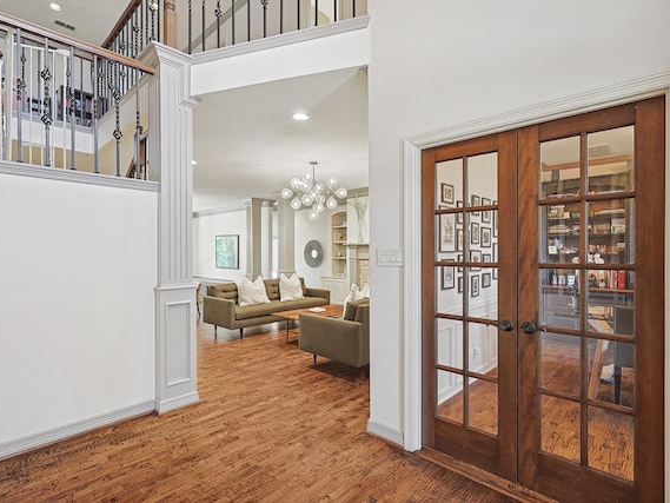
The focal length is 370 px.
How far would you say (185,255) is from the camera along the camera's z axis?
309cm

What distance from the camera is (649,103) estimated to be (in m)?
1.68

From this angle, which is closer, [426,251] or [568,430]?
[568,430]

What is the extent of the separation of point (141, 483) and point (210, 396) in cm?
126

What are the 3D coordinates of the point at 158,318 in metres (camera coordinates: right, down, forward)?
(-1.44, 0.55, 2.95)

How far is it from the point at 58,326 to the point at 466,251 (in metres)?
2.78

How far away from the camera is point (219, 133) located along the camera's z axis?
4.06 meters

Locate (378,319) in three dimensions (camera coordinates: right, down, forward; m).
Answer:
(0.30, 0.48, 2.61)

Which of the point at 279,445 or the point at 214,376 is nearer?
the point at 279,445

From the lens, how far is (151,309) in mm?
2945

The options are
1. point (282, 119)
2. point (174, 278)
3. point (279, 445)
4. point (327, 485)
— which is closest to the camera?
point (327, 485)

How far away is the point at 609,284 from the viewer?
181 cm

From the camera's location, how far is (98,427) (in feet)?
8.73

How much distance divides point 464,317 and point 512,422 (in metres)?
0.61

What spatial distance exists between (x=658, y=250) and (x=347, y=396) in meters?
2.53

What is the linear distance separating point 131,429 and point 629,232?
3.32 meters

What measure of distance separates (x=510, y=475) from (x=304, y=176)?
5156mm

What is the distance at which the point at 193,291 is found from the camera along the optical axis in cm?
312

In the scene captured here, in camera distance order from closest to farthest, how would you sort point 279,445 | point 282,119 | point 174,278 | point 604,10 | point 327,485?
point 604,10 → point 327,485 → point 279,445 → point 174,278 → point 282,119

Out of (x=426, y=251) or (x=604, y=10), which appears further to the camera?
(x=426, y=251)

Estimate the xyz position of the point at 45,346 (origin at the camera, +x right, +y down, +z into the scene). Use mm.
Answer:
(-1967, 647, 2421)

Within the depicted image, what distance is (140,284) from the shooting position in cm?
288

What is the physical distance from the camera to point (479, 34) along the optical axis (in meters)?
2.14
